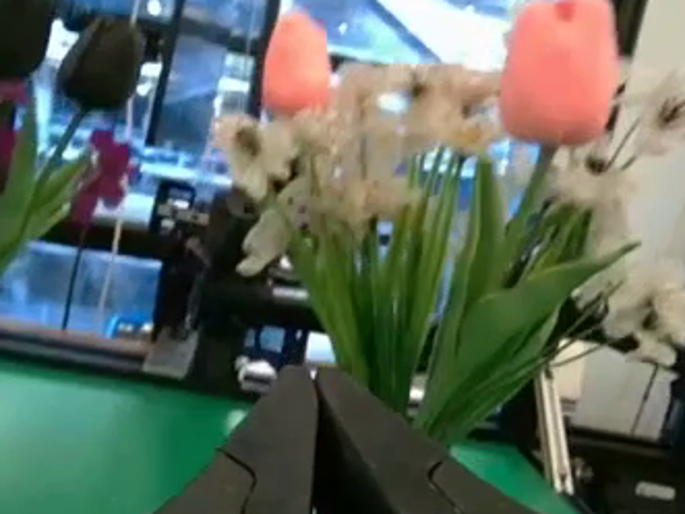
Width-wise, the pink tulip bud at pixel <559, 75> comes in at 3.9 centimeters.
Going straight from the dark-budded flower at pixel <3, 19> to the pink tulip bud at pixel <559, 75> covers 20.1 centimeters.
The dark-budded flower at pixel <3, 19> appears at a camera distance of 24.6 centimeters.
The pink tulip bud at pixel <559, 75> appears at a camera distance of 23.3 centimeters.
